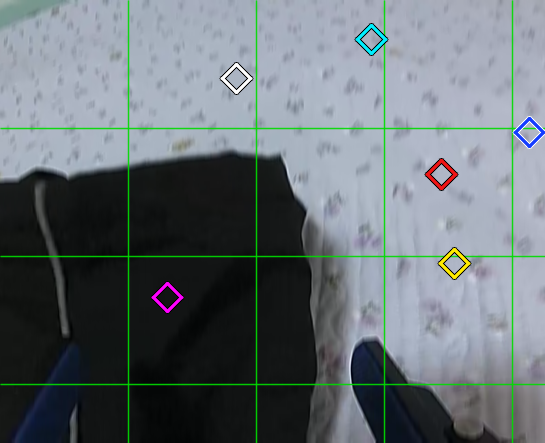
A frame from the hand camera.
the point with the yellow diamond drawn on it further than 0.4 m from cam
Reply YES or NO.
NO.
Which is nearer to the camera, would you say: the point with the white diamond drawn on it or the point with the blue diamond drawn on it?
point with the blue diamond drawn on it
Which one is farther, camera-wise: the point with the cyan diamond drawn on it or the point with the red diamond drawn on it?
point with the cyan diamond drawn on it
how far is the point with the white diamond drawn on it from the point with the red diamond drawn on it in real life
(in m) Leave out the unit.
0.209
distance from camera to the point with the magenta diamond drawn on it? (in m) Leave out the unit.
0.196
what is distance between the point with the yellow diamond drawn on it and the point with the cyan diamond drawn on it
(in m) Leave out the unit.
0.254
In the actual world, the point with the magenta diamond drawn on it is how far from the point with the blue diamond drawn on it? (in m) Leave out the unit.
0.254
